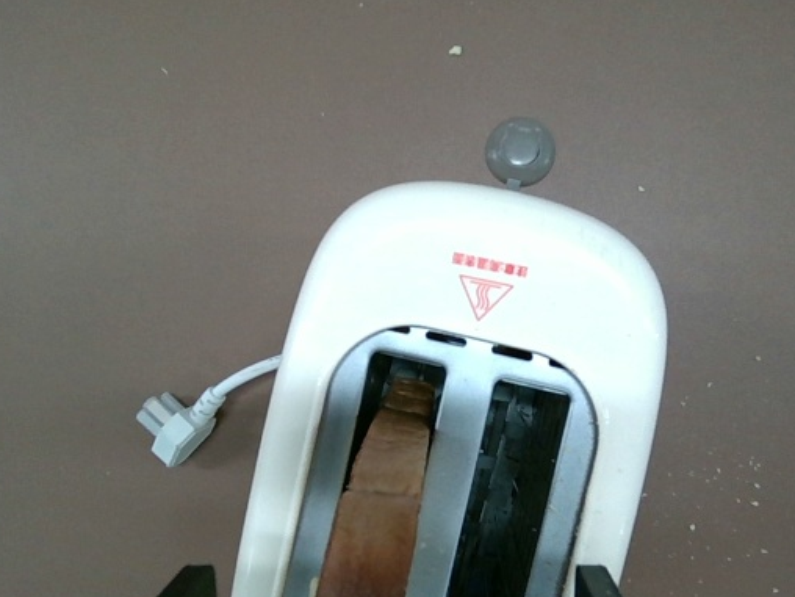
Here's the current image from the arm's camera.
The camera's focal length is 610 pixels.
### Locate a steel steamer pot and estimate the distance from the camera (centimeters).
not in view

